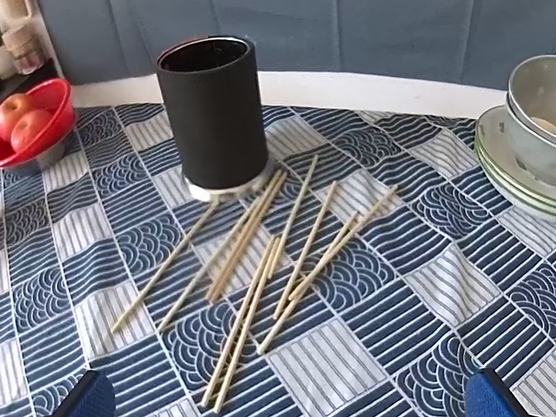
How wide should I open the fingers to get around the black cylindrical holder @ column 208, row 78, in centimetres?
The black cylindrical holder @ column 208, row 78: about 10.0 centimetres.
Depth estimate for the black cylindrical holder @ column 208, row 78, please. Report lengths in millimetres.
Depth: 395 millimetres.
